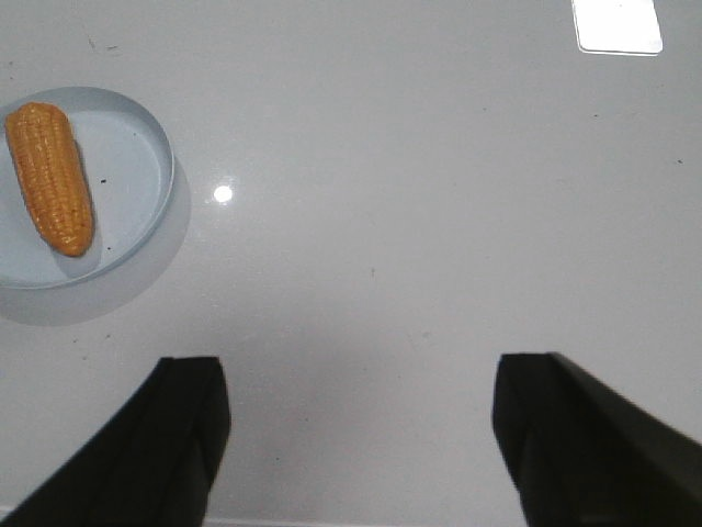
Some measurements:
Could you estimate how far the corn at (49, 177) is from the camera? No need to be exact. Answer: 40 centimetres
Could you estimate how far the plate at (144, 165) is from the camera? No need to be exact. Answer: 45 centimetres
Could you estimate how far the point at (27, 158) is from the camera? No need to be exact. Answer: 40 centimetres
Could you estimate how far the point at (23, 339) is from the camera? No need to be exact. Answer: 39 centimetres
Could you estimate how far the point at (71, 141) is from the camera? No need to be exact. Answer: 43 centimetres
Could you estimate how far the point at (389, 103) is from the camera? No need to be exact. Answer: 48 centimetres
